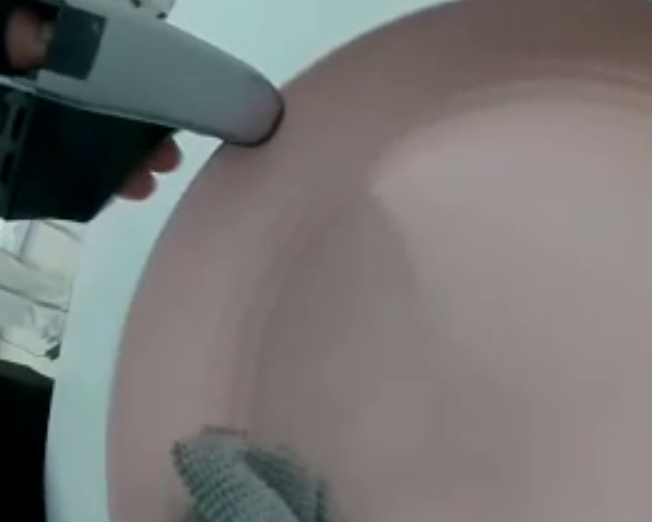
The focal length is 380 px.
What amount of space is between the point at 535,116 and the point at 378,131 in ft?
0.177

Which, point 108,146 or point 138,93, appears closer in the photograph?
point 138,93

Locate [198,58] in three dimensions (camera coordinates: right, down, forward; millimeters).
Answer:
(-38, -64, 114)

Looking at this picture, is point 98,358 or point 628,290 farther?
point 98,358

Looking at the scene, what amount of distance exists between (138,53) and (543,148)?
12.7 cm

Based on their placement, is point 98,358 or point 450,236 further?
point 98,358

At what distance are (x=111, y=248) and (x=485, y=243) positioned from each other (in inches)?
8.23

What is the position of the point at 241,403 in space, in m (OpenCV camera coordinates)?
(-0.032, 0.052, 0.130)

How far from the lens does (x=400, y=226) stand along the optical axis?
0.133 meters

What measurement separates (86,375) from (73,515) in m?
0.083

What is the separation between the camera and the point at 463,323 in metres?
0.110

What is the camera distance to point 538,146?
12.3 cm

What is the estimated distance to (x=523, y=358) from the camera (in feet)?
0.324

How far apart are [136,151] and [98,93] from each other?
0.043 m

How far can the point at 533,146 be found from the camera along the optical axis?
124 mm

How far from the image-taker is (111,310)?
196mm

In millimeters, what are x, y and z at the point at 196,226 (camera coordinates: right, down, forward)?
(-49, -15, 142)

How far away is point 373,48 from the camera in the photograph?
133 millimetres

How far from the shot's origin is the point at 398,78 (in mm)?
135

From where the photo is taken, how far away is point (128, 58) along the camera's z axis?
0.339 ft

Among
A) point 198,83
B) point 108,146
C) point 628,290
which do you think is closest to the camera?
point 628,290

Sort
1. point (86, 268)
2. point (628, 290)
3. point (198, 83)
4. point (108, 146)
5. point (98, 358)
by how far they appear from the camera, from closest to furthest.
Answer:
1. point (628, 290)
2. point (198, 83)
3. point (108, 146)
4. point (98, 358)
5. point (86, 268)

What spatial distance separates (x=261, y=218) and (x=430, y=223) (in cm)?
6.1
